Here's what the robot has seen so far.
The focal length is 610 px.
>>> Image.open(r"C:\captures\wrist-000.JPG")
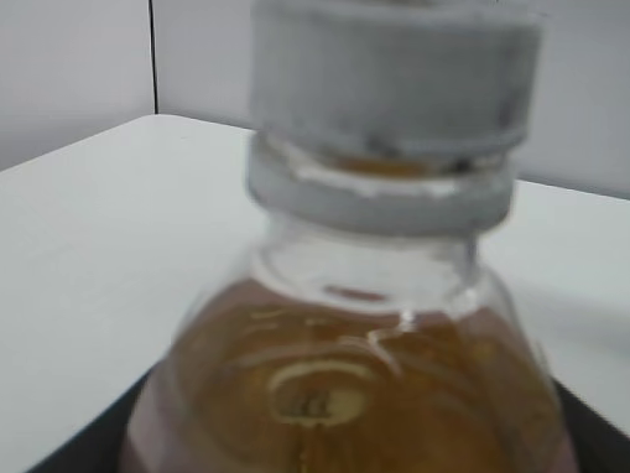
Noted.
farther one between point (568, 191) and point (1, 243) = Point (568, 191).
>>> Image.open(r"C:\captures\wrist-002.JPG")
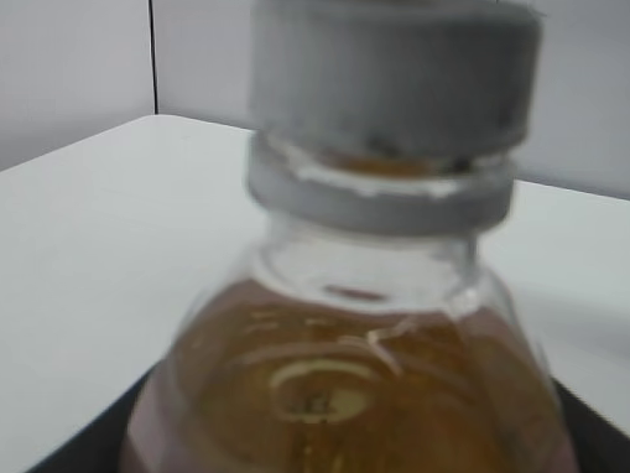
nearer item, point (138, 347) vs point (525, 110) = Point (138, 347).
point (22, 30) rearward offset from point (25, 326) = 222 mm.
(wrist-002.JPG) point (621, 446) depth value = 86 mm.
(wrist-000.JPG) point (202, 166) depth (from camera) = 611 mm.
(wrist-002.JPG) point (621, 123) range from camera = 589 mm.
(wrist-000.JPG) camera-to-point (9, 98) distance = 595 mm.
